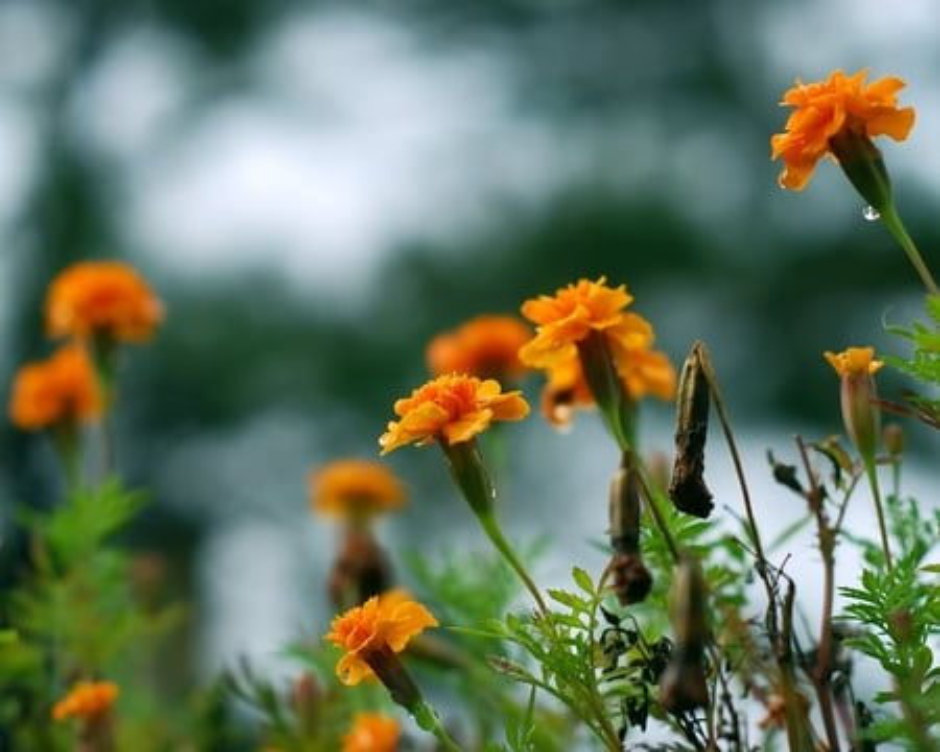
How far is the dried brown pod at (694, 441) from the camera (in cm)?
137.1
